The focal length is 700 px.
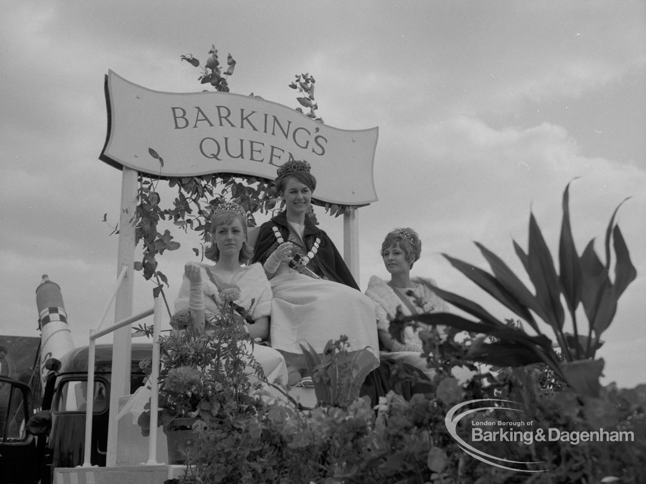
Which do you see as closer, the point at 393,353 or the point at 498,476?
the point at 498,476

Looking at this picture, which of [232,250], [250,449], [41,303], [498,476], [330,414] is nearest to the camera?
[498,476]

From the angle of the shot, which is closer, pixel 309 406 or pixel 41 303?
pixel 309 406

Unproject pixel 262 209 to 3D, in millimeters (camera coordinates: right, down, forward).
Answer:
(-470, -256, 5453)

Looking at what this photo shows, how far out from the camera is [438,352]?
1444 mm

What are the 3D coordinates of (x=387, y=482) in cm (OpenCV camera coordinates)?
(13, 51, 147)

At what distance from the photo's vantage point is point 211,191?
5172 millimetres

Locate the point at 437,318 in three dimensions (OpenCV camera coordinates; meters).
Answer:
(0.22, 0.14, 1.32)

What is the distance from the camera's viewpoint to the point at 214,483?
2.20m

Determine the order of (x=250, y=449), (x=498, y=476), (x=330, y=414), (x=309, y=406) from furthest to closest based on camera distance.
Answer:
(x=309, y=406) → (x=250, y=449) → (x=330, y=414) → (x=498, y=476)

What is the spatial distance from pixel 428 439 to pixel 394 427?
8 centimetres

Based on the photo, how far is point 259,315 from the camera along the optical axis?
4023 mm

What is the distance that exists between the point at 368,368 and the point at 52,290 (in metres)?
7.89

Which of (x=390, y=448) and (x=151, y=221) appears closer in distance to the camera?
(x=390, y=448)

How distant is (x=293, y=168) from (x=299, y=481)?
3018 mm

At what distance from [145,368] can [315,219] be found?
2231 mm

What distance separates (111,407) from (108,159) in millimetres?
1641

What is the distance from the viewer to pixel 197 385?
304cm

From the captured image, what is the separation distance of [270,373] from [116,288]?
1.39 metres

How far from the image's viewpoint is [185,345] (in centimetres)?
318

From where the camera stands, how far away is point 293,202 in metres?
4.68

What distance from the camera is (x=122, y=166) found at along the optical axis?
15.7ft

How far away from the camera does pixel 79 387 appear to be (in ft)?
16.6
